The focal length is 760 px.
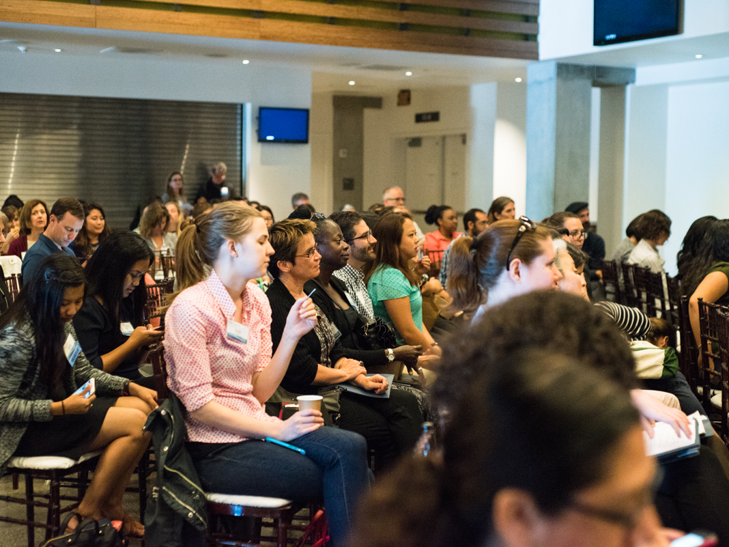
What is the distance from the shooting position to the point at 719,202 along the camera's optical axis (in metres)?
11.1

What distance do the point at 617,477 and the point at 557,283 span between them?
2.07 meters

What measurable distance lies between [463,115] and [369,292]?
31.8 ft

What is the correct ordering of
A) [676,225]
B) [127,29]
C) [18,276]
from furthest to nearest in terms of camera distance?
1. [676,225]
2. [127,29]
3. [18,276]

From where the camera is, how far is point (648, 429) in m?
1.95

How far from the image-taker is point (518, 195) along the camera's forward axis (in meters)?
12.4

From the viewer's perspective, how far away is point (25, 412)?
251cm

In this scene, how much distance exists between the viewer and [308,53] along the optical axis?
9403 millimetres

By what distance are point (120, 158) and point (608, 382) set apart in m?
10.3

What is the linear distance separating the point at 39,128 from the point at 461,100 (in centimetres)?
678

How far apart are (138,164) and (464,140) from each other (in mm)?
5773

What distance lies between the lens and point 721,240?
458cm

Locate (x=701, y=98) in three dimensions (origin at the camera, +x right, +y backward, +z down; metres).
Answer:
(4.97, -11.36, -2.58)

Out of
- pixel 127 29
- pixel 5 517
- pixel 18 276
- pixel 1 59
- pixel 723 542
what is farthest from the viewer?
pixel 1 59

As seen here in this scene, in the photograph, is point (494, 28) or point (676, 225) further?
point (676, 225)

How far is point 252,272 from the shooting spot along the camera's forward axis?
8.51 feet

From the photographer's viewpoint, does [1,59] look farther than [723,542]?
Yes

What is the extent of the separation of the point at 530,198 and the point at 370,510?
1008 centimetres

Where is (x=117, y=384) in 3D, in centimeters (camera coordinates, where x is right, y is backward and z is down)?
(-98, -301, 44)

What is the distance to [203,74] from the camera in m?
10.3

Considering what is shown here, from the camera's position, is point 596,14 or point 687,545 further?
point 596,14

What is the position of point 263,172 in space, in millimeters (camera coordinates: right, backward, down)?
(-1425, -10781, -1429)

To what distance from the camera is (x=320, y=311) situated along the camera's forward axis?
3.30 m
